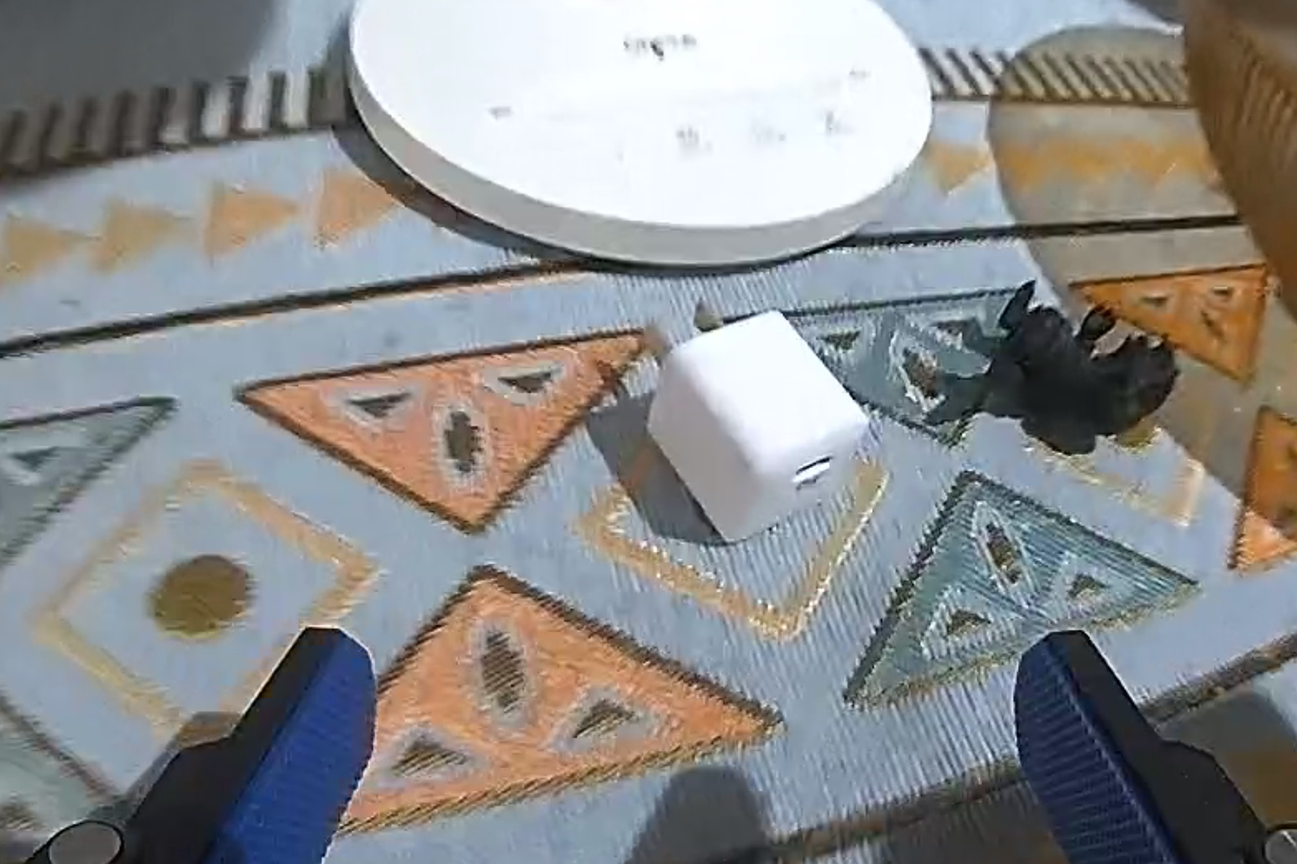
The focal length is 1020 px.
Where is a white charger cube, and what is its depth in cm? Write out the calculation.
Location: (755, 422)
Edge pixels: (690, 331), (805, 492)
Apparent size = √((805 - 690)² + (492 - 331)²) = 198 px
True size ≈ 3.5 cm
Distance from the camera = focal length · true size / apparent size = 1020 · 3.5 / 198 = 18.0 cm
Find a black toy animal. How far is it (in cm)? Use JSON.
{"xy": [1068, 372], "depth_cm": 20.5}
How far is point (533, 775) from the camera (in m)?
0.15
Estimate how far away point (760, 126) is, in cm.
24.2
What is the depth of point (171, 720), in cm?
14.2
